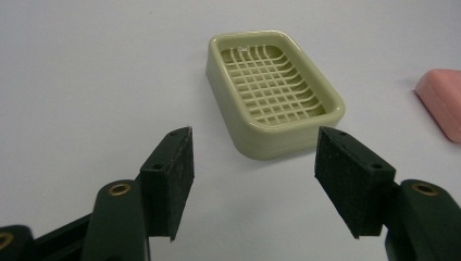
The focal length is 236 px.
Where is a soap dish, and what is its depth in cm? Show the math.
Position in the image: (275, 90)
Edge pixels: (220, 108), (318, 70)
Size in pixels = sqrt((318 - 220)^2 + (108 - 70)^2) = 105 px
Actual size ≈ 9.0 cm
Distance = focal length * actual size / size in pixels = 236 * 9.0 / 105 = 20.2 cm
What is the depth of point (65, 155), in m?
0.162
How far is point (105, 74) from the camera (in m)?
0.216
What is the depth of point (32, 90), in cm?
19.4
